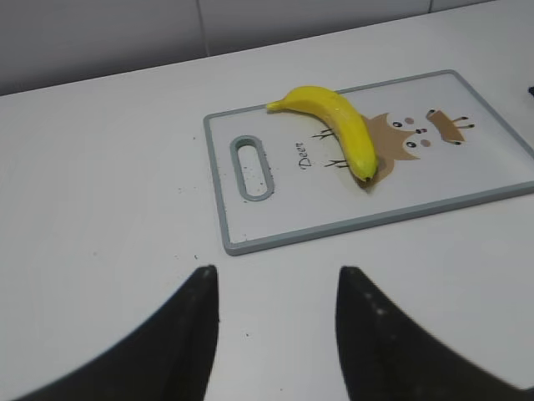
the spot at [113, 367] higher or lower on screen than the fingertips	lower
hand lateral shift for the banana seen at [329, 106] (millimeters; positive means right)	68
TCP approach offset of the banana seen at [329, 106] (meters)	0.401
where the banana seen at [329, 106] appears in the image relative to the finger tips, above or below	above
